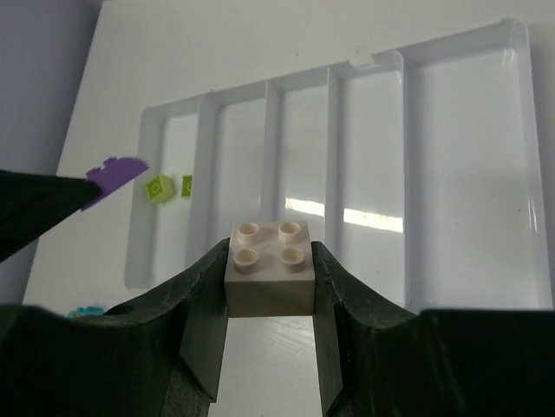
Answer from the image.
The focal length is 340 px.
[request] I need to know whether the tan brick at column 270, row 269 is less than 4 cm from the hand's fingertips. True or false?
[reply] true
